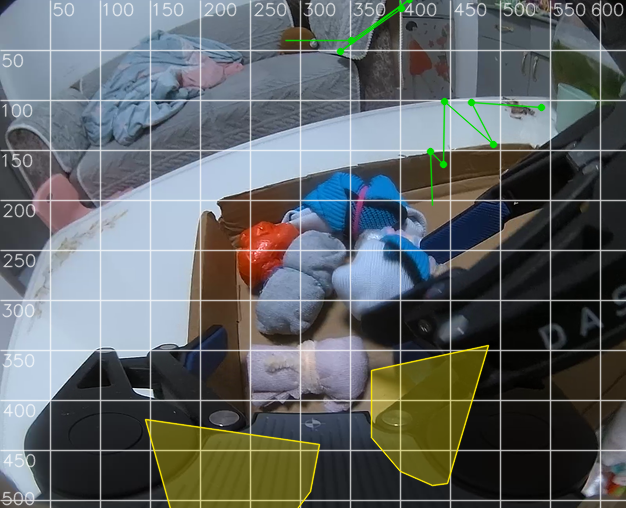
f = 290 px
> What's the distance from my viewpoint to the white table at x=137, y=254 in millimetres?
around 279 millimetres
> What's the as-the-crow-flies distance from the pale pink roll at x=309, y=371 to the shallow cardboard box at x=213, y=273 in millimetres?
around 93 millimetres
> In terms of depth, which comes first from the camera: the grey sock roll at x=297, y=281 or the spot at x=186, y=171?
the grey sock roll at x=297, y=281
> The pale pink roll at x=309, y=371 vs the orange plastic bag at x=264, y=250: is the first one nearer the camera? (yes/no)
yes
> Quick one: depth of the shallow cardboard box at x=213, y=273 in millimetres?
around 190 millimetres
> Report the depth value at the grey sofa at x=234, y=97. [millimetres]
around 887 millimetres
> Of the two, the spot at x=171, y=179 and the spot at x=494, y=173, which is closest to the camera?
the spot at x=494, y=173
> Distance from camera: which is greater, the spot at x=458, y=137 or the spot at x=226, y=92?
the spot at x=226, y=92
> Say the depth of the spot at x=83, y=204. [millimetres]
around 885 millimetres
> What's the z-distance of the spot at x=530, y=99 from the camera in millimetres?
around 418 millimetres
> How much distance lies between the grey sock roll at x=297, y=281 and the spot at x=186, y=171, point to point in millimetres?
around 297 millimetres
